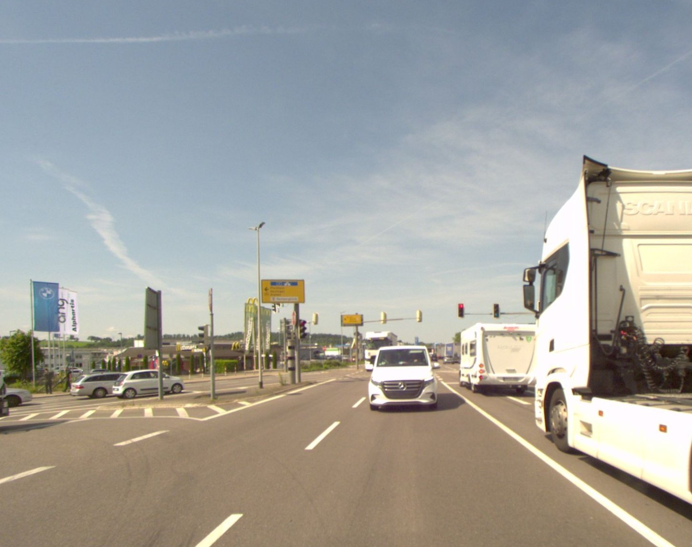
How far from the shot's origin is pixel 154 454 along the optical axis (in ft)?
26.2

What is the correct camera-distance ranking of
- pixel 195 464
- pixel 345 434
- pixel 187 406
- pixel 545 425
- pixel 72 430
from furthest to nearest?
pixel 187 406 > pixel 72 430 > pixel 345 434 > pixel 195 464 > pixel 545 425

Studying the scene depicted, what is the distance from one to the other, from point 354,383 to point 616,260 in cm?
2101

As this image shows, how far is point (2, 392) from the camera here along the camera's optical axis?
576 inches

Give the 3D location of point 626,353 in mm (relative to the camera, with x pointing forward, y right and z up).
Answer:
(5032, 3591, -982)

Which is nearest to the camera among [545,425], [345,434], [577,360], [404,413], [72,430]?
[577,360]

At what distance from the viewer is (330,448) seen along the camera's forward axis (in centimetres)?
761

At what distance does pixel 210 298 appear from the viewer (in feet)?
59.4

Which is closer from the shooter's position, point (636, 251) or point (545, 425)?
point (636, 251)

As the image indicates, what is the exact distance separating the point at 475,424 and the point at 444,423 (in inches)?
30.1

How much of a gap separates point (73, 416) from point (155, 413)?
4.54m

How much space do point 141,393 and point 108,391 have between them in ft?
10.6

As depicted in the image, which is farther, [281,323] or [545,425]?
[281,323]

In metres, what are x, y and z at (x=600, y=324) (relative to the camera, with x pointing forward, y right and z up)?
(5.35, 3.40, -0.65)

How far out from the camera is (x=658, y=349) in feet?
16.6

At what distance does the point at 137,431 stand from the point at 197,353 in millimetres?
59634

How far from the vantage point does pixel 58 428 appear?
1426 cm

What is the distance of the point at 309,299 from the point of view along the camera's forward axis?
26.9 metres

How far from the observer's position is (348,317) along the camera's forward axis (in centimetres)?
4816

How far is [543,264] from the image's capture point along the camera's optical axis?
681 centimetres

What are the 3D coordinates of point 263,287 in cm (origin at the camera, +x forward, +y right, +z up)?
(2662, -463, -100)

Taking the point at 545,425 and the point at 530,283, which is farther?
the point at 530,283

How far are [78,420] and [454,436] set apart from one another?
14244 mm
